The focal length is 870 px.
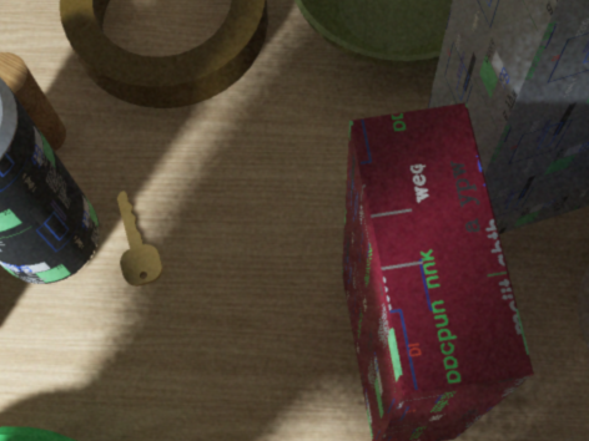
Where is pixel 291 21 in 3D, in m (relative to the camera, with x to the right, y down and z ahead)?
(-0.002, -0.112, 0.491)

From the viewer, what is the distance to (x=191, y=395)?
0.419m

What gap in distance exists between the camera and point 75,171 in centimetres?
46.3

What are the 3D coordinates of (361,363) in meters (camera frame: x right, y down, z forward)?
(0.031, 0.066, 0.398)

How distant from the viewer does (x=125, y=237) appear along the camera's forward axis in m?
0.449

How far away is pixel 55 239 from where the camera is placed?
0.397 metres

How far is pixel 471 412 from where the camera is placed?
315 millimetres

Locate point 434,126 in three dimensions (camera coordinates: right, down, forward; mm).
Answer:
(45, -30, 276)

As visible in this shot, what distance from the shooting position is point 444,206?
0.267m

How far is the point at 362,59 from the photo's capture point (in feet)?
1.450

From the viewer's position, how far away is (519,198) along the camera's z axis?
396 mm

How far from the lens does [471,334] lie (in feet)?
0.828
